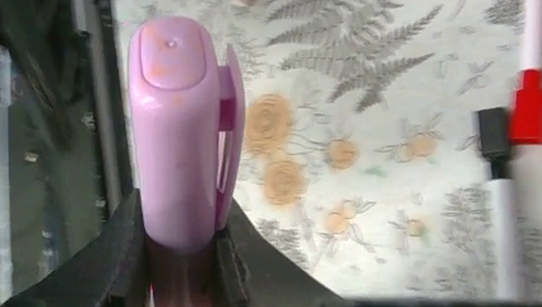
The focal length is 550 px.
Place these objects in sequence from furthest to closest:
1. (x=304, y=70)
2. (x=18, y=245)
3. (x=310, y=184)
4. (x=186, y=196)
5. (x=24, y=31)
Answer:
(x=18, y=245), (x=304, y=70), (x=310, y=184), (x=24, y=31), (x=186, y=196)

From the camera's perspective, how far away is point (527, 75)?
0.268 meters

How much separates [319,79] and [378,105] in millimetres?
42

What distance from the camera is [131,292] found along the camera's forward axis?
78mm

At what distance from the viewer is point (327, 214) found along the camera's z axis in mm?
315

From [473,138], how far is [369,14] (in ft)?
0.320

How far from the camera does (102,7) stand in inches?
19.24

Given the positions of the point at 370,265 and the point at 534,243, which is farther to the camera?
the point at 370,265

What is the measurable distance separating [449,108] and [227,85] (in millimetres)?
227

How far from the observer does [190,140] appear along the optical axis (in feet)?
0.271

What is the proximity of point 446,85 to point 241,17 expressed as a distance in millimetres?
155

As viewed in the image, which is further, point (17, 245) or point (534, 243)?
point (17, 245)

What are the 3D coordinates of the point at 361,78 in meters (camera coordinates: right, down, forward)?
(0.050, -0.043, 0.326)

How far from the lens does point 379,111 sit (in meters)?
0.315

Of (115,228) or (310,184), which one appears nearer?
(115,228)

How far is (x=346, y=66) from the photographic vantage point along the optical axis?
1.095 feet

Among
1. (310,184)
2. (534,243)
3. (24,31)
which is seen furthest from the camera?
(310,184)

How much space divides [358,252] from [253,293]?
22.8 centimetres

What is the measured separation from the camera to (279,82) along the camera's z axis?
0.356 m

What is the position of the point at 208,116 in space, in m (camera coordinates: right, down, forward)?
(-0.010, -0.006, 0.082)

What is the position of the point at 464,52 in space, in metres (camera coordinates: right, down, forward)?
(0.098, -0.052, 0.299)

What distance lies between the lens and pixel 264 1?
380 millimetres

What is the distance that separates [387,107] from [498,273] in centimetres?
10.1
